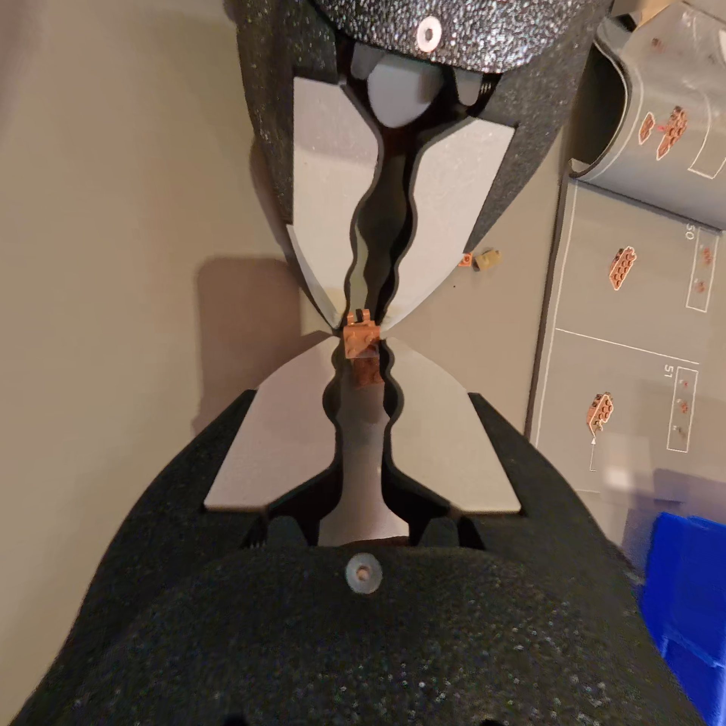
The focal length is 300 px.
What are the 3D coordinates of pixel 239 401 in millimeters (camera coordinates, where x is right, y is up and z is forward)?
(-36, -11, 90)

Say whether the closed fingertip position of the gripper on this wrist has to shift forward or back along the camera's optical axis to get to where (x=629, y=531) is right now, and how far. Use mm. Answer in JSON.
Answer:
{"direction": "forward", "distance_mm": 51}

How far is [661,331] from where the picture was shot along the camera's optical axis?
0.650 ft

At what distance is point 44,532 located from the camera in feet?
0.430

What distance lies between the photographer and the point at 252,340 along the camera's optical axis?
150 mm

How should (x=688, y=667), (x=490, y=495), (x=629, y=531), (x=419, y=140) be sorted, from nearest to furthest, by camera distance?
(x=490, y=495)
(x=419, y=140)
(x=688, y=667)
(x=629, y=531)

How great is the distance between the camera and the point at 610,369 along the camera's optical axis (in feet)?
0.623

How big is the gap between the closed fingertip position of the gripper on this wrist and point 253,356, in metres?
0.054

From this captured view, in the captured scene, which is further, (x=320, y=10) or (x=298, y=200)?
(x=298, y=200)

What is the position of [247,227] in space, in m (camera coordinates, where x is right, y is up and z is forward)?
(-0.057, 0.067, 0.150)

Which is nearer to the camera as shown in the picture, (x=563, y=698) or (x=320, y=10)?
(x=563, y=698)

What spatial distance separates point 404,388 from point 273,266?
0.099 m

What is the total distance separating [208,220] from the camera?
0.481 ft

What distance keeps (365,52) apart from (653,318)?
0.227 m

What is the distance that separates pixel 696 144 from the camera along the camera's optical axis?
160mm

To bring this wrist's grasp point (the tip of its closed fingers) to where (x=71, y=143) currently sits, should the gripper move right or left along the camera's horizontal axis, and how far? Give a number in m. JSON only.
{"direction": "left", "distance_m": 0.129}

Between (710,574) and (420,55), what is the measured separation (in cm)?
26.0

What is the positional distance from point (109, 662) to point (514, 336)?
194mm

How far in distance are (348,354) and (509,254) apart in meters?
0.118

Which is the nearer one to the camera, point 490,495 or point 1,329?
point 490,495

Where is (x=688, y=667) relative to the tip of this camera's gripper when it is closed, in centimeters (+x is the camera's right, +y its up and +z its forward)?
(16.5, -16.4, 1.1)

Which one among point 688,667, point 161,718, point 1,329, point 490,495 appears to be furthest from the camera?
point 688,667

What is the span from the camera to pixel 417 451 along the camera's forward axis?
76 mm

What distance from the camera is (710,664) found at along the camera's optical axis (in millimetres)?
145

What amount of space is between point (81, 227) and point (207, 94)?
0.086 metres

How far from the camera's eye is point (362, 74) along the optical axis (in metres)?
0.083

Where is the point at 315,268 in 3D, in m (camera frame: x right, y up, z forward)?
(-0.019, 0.038, 0.122)
